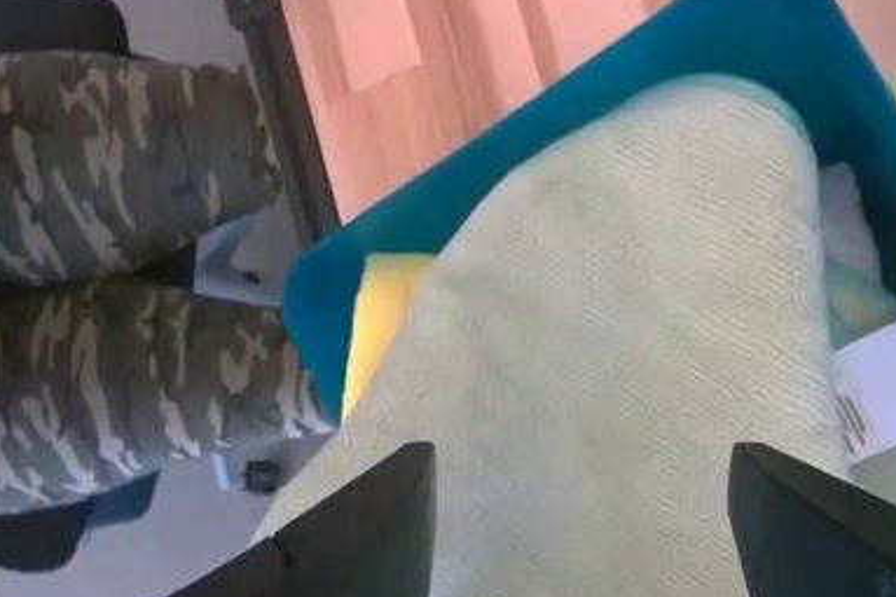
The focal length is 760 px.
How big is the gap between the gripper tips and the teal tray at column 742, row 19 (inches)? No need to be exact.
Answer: Distance from the claw tips to the teal tray at column 742, row 19 is estimated at 7in.
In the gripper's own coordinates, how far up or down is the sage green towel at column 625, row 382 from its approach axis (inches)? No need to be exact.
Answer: The TCP, moving up or down in the tool frame to center on the sage green towel at column 625, row 382, needs to go 1in down.
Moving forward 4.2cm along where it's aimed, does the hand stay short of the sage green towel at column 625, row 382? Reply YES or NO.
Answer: YES.
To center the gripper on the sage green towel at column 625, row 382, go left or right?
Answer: Aligning the TCP with the sage green towel at column 625, row 382 requires a shift to the right.
